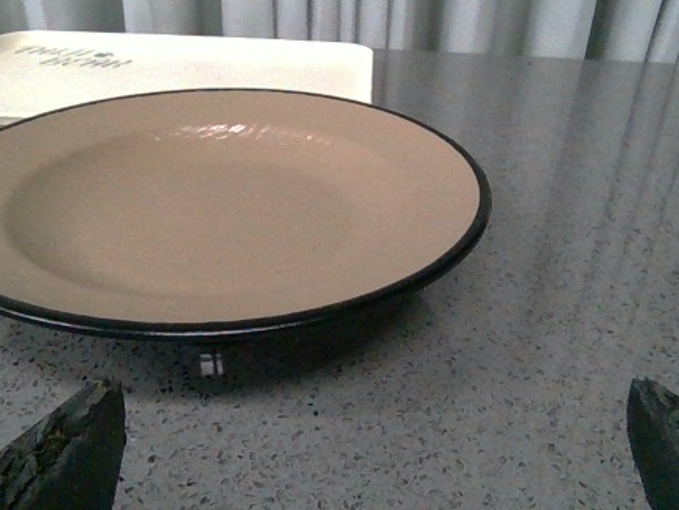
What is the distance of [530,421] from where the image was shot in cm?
20.4

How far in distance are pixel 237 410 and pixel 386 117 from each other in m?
0.175

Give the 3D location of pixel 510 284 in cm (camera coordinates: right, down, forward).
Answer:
(7.5, 1.3, 27.6)

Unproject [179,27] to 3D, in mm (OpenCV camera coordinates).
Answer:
(-182, -259, 697)

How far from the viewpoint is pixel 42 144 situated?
0.921ft

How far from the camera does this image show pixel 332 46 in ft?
2.103

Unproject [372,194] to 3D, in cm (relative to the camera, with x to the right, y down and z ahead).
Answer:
(1.5, -2.8, 28.3)

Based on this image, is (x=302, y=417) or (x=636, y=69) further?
(x=636, y=69)

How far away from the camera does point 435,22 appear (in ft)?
2.299

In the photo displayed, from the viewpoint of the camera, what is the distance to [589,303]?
0.267 meters

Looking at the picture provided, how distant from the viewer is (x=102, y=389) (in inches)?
3.55

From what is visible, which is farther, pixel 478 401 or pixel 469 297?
pixel 469 297

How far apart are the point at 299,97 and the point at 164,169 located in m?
0.084

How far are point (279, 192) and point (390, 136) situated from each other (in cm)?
6.1

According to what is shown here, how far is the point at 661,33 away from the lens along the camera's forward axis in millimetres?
664

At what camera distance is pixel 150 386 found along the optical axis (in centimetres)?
21.0

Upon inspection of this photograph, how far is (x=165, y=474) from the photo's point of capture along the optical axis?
0.178 meters

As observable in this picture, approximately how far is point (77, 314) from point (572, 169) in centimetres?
33.2

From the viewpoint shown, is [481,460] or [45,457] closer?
[45,457]

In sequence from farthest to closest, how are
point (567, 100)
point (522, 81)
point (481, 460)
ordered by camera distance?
point (522, 81) → point (567, 100) → point (481, 460)

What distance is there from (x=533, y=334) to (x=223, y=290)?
0.122 m

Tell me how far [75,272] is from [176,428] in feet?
0.249

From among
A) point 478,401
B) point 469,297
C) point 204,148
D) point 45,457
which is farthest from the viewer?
point 204,148
